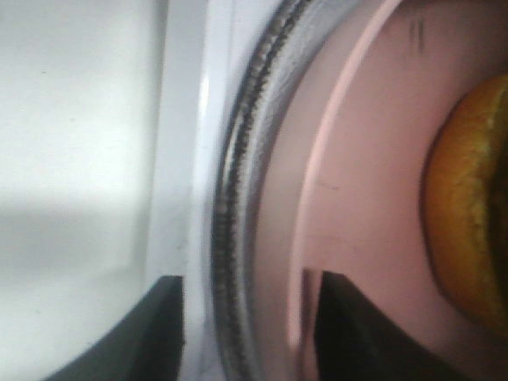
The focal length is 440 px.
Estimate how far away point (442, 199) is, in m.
0.159
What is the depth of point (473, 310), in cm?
16.4
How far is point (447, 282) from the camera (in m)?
0.168
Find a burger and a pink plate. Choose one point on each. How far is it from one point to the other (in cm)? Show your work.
Burger: pixel (473, 219), depth ≈ 15.1 cm
Pink plate: pixel (366, 176), depth ≈ 15.1 cm
Difference across the image ≈ 3.9 cm
Depth difference = 15.1 - 15.1 = 0.0 cm
Distance = sqrt(difference across the image^2 + depth difference^2) = sqrt(3.9^2 + 0.0^2) = 3.9 cm
